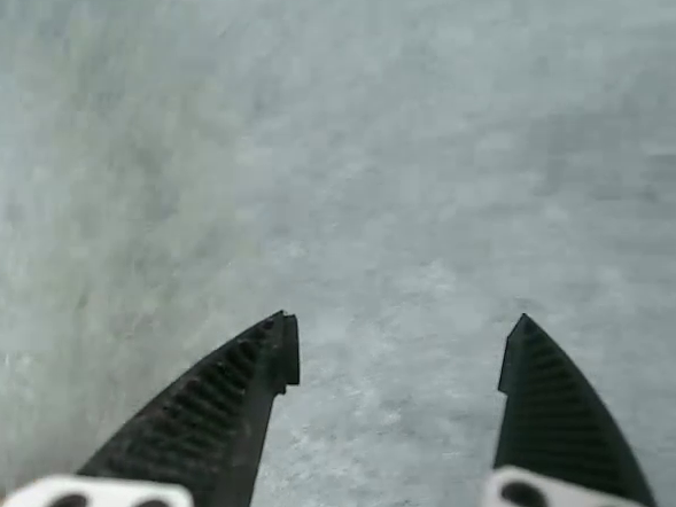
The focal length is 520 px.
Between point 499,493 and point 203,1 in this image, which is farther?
point 203,1

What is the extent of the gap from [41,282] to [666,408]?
0.309 m

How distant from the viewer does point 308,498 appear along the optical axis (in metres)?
0.273

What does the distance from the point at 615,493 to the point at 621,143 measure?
190 millimetres

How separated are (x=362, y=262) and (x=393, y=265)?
0.015 metres

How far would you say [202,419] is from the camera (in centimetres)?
9.3

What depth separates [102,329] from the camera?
263mm

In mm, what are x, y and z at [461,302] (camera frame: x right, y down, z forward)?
(58, 23, 248)

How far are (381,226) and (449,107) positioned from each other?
0.060 m

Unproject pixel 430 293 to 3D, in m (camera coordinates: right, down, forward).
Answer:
(0.044, 0.019, 0.248)

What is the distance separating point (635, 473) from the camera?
0.081m

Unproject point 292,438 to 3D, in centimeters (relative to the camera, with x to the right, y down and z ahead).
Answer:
(-2.4, 9.5, 26.7)

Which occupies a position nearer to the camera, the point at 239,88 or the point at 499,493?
the point at 499,493

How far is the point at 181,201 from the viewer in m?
0.246

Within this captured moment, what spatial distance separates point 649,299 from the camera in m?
0.241

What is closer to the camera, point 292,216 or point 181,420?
point 181,420

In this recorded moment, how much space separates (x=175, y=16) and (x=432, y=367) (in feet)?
0.658

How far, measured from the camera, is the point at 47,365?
0.269 metres

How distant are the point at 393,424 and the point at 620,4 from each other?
0.212 meters

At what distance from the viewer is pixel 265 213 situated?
0.802 ft

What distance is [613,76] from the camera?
0.729ft
